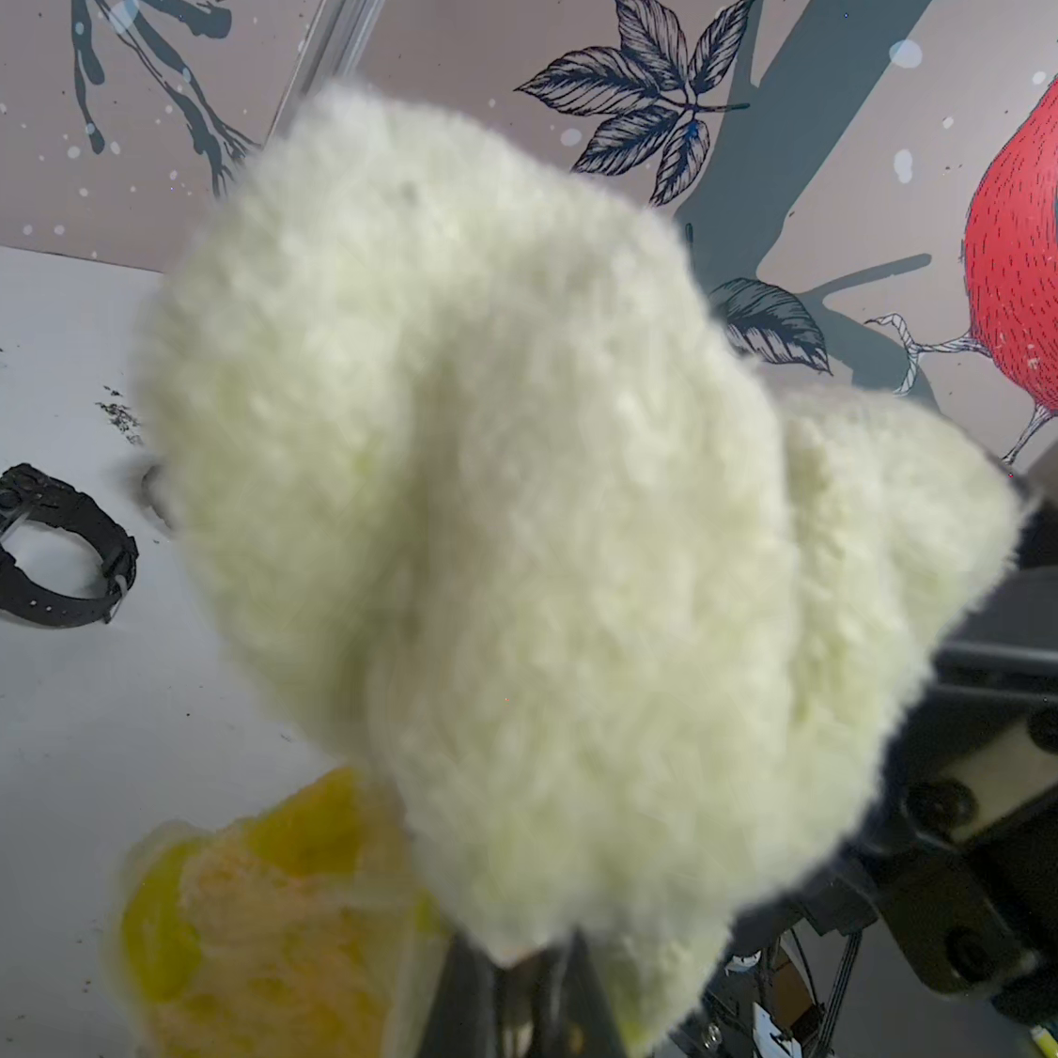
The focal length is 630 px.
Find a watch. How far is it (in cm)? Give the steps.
Location: (31, 495)
Edges: (4, 609), (80, 493)
Apparent size = √((80 - 4)² + (609 - 493)²) = 139 px
True size ≈ 7.4 cm
Depth = focal length · true size / apparent size = 630 · 7.4 / 139 = 33.5 cm
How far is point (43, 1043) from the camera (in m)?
0.211
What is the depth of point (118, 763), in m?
0.292
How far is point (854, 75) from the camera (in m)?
0.533
